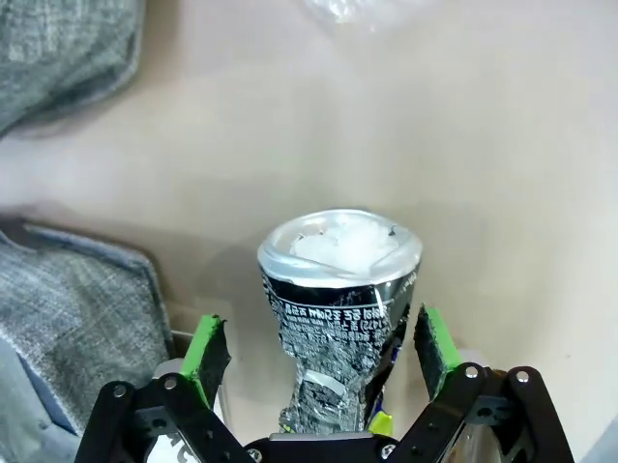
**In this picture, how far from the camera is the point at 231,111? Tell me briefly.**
14.2 centimetres.

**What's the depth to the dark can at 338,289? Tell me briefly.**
About 10.4 centimetres.

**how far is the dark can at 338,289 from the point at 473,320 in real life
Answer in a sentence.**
That's roughly 9.8 centimetres.

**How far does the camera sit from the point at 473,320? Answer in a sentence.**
The camera is 16.1 centimetres from the point at 473,320.

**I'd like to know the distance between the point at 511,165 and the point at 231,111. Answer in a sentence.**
My estimate is 12.2 centimetres.

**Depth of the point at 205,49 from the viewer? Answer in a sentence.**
The depth is 13.3 centimetres.

